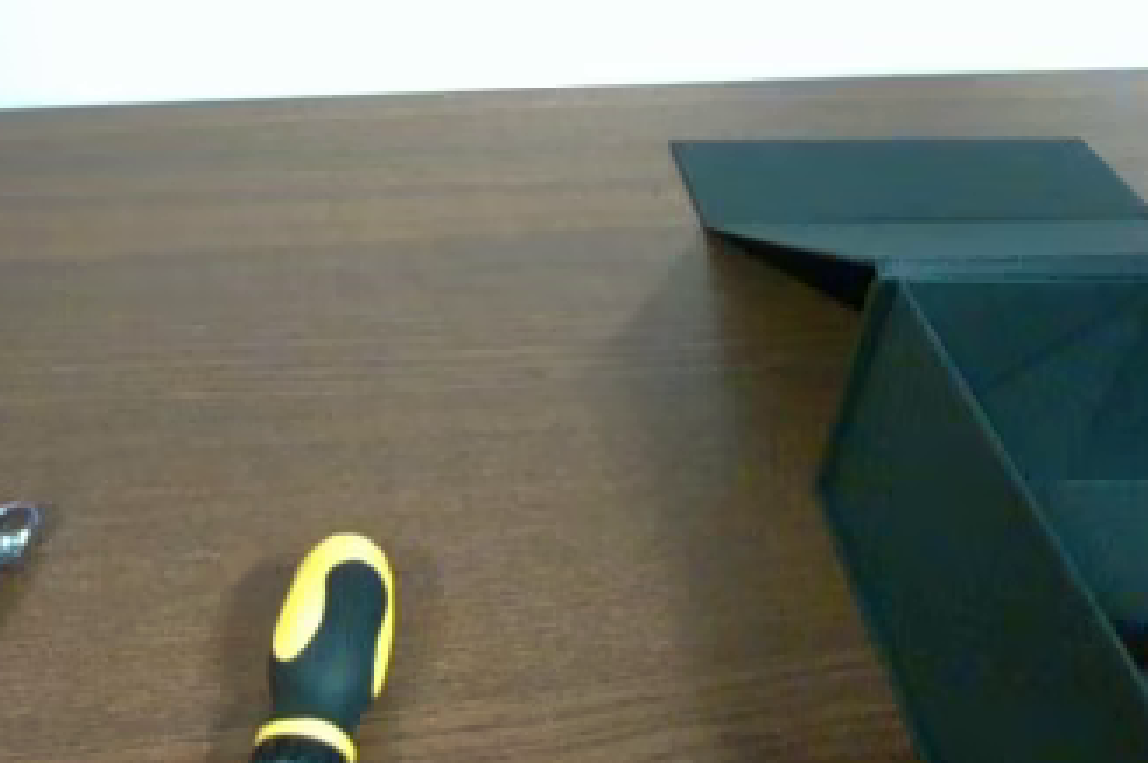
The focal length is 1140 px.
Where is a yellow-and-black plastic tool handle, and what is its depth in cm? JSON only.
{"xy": [330, 631], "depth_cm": 28.2}
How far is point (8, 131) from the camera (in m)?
0.543
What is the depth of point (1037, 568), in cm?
24.0
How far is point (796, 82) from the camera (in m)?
0.595
